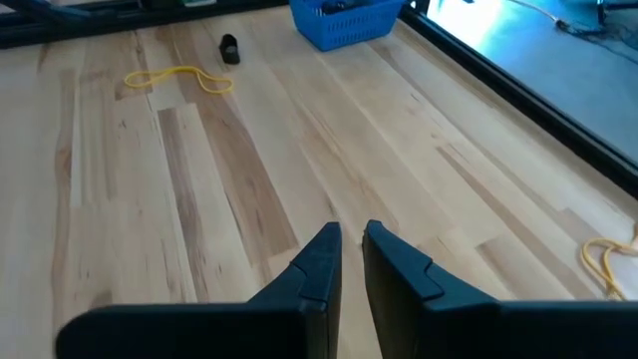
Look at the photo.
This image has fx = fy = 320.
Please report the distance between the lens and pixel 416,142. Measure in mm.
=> 358 millimetres.
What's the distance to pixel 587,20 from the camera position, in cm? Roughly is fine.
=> 245 centimetres.
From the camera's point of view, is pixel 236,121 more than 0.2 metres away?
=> Yes.
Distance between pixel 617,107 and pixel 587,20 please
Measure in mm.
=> 1075 millimetres.
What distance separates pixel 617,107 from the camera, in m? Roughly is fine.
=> 1.82 metres.
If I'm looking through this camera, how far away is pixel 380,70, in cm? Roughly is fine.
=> 45 centimetres.
